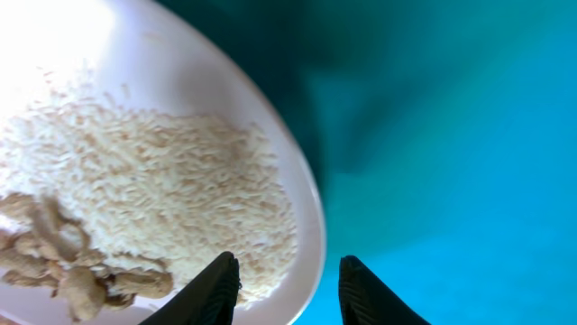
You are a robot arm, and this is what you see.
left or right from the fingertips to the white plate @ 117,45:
Left.
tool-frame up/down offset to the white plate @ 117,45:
Up 65 millimetres.
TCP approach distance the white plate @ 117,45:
28 millimetres.
